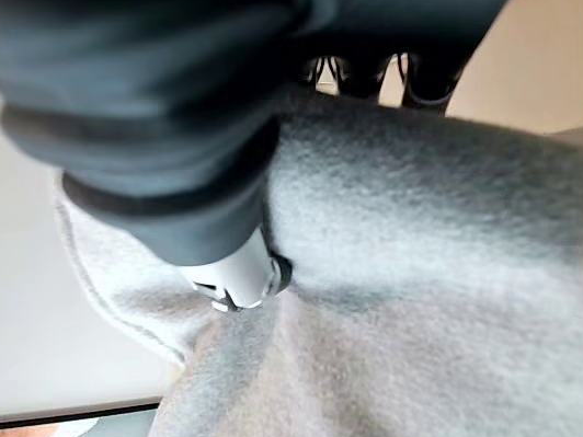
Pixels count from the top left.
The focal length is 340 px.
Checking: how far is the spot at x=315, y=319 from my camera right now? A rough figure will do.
0.12 m
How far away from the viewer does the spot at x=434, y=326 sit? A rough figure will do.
0.10 m
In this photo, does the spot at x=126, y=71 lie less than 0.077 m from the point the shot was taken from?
yes
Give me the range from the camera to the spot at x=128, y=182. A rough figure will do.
0.06 m
